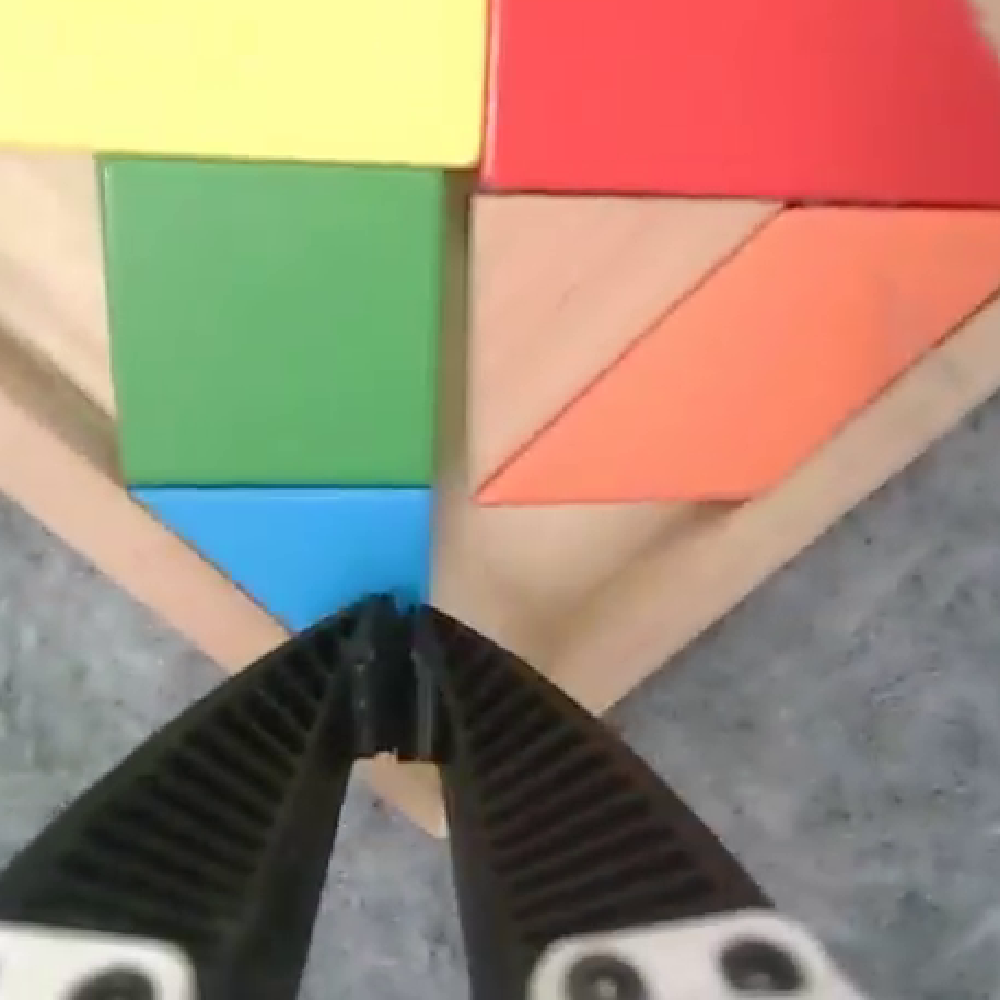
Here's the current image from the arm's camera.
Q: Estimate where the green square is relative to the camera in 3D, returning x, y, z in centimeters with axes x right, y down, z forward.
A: (-2.1, -2.0, 10.8)
